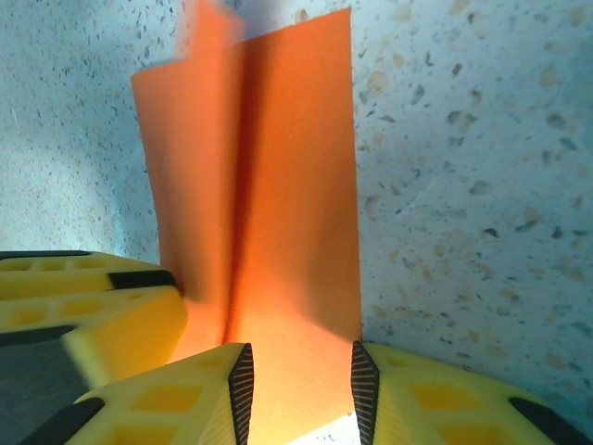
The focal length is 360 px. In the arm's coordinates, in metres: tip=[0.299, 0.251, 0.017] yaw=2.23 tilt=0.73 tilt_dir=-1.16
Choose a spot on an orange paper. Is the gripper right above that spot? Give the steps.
Orange paper: at (258, 232)
Spot straight below the gripper: (326, 343)
Error right in the picture: about -0.024 m
Error up in the picture: about 0.028 m
Picture right, in the arm's axes = (cos(yaw), sin(yaw)) = (cos(2.23), sin(2.23)) = (-0.612, 0.790)
Picture up, in the arm's axes = (-sin(yaw), cos(yaw)) = (-0.790, -0.612)
Move = error right * picture right + error up * picture up = -0.024 * (-0.612, 0.790) + 0.028 * (-0.790, -0.612) = (-0.007, -0.036) m
New position = tip + move = (0.299, 0.251) + (-0.007, -0.036) = (0.292, 0.215) m
Length of the move = sqrt((-0.007)^2 + (-0.036)^2) = 0.037 m
Lined up (within 0.02 m)? 0.037 >= 0.02, so no
